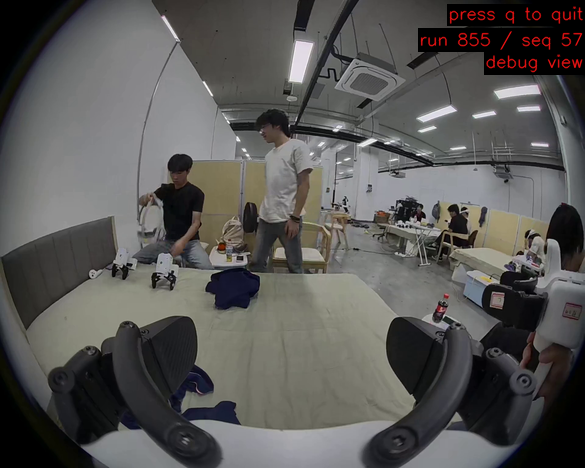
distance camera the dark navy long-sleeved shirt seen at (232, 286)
0.82 m
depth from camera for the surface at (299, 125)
5.93 m
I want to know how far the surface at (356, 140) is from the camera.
6.09 m
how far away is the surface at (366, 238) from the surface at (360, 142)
4.23 m
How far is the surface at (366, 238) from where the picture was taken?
4.71 m
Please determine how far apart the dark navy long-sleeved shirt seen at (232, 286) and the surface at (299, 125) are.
6.89 m
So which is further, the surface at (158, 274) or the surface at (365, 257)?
the surface at (365, 257)
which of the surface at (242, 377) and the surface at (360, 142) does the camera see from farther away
the surface at (360, 142)
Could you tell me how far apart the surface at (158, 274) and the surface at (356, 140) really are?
7.51 m
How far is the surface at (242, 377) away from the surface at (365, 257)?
3.10 m
